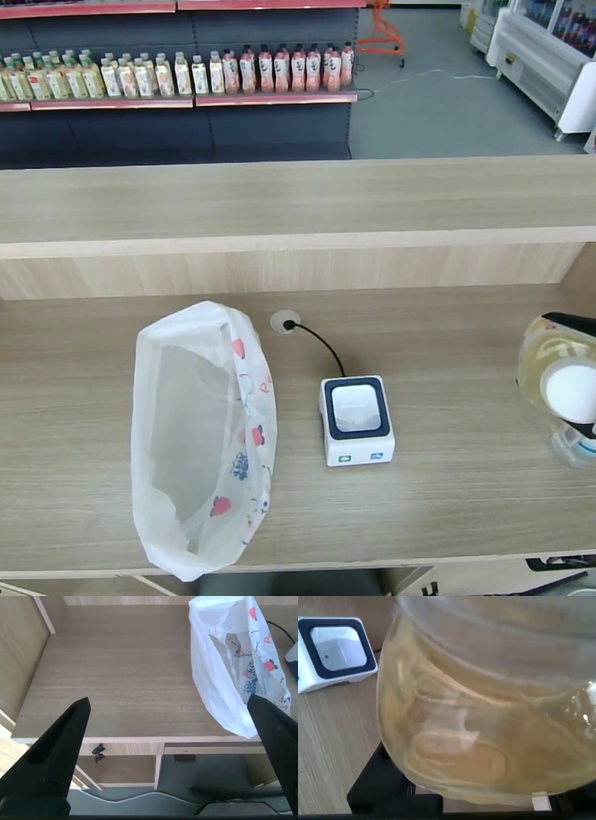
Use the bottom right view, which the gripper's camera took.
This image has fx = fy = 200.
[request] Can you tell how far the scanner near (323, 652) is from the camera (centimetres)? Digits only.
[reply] 29.7
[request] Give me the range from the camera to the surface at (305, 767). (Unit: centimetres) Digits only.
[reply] 30.9
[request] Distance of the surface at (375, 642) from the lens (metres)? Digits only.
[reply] 0.440
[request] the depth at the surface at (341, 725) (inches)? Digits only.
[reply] 14.2
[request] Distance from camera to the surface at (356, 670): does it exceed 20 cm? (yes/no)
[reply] yes
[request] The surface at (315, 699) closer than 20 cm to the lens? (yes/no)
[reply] no
